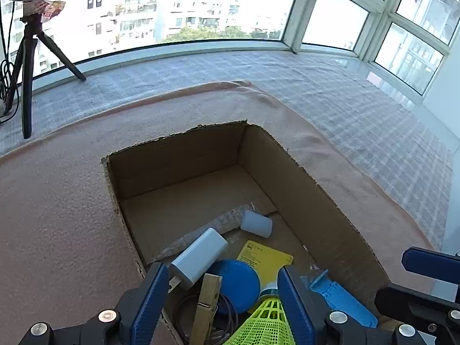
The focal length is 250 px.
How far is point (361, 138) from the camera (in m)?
0.44
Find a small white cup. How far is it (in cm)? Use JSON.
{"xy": [256, 223], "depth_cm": 24.1}
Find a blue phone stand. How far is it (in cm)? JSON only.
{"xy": [342, 300], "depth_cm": 19.1}
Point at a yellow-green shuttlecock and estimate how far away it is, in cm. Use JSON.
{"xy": [262, 342], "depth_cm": 13.3}
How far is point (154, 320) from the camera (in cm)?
8.8
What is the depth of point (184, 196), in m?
0.26
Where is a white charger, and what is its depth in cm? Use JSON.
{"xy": [198, 258], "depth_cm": 18.4}
